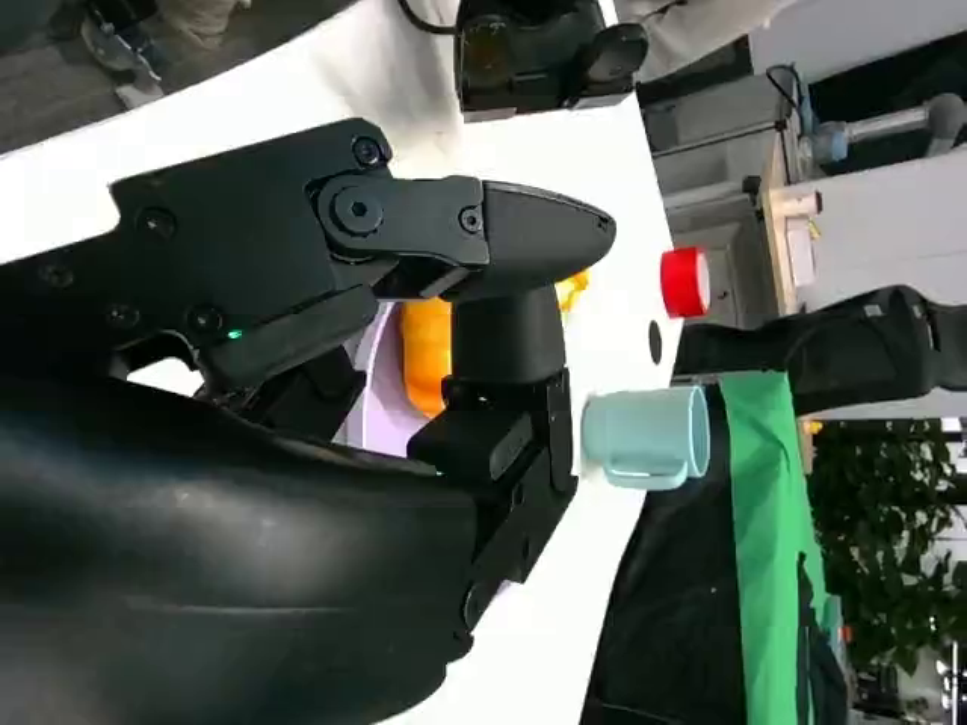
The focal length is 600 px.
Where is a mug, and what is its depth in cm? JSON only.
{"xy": [650, 437], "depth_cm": 48.0}
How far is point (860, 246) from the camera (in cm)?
201.8
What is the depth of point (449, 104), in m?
0.36
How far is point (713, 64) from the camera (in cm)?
113.3
